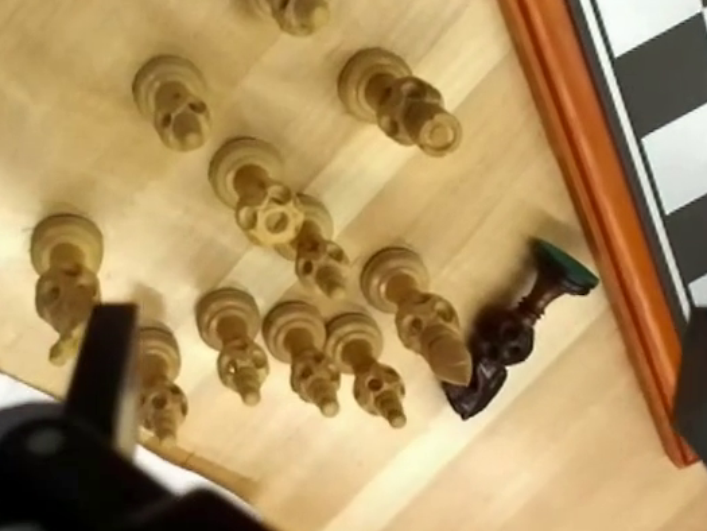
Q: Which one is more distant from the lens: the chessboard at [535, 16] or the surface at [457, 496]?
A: As for the chessboard at [535, 16] and the surface at [457, 496], the farther away is the surface at [457, 496].
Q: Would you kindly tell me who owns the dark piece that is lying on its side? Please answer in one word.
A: Unknown
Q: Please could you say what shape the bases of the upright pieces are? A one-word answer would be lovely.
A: Round
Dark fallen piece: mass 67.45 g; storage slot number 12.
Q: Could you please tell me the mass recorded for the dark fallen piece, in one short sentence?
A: The recorded mass of the dark fallen piece is 67.45 g.
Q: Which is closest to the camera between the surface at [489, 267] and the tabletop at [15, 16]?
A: Of the tabletop at [15, 16] and the surface at [489, 267], the one nearer the lens is the tabletop at [15, 16].
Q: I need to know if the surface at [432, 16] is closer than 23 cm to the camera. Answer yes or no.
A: no
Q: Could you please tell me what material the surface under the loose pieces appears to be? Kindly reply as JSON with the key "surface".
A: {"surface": "wood"}
